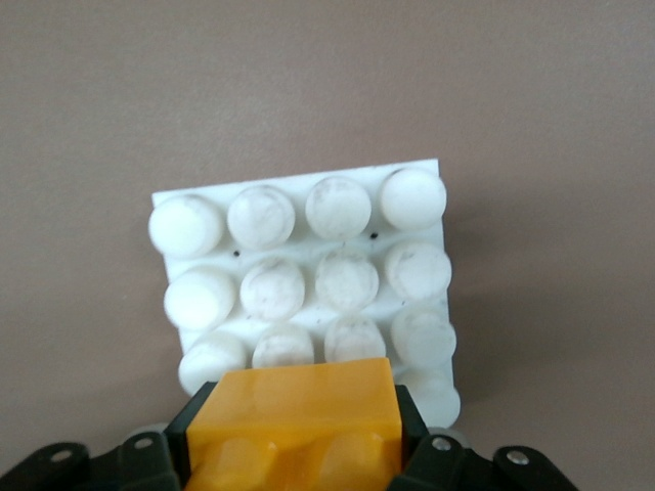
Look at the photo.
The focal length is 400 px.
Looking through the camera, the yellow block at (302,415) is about 4.6 in away.
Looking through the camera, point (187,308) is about 6.5 in away.
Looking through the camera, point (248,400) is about 5.0 in away.
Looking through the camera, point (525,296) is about 7.7 in away.
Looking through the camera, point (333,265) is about 6.5 in away.
